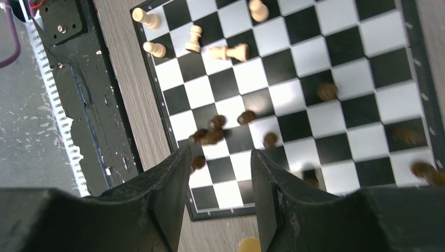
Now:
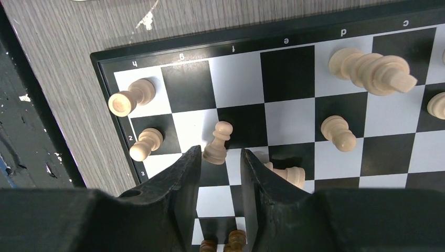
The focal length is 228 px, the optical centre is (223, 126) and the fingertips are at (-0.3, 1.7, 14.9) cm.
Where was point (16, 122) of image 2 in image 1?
[93, 69]
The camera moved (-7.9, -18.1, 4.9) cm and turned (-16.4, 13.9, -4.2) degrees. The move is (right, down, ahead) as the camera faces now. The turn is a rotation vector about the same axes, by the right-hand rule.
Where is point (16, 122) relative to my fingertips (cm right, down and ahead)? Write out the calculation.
In image 1: (93, 69)
Lens distortion: small
Without the rotation = (93, 69) rotated by (16.4, -13.9, 4.2) degrees = (-14, -47)
Shift in y = -47 - 122 = -169 px
Pixels from centre = -47 - 126 = -173 px
Depth = (focal length * move down - pixels from centre * move ahead) / shift = (228 * (-18.1) - (-173) * 4.9) / (-169) = (-4126.8 - (-847.7)) / (-169) = -3279.1 / (-169) = 19.4 cm
Right of the camera: about -17.9 cm
Down from the camera: about -0.4 cm
Offset = (right, down, depth) - fingertips = (-17.9, -0.4, 19.4) - (-0.3, 1.7, 14.9) = (-17.6, -2.1, 4.5) cm
Would the fingertips close on that exact spot? no
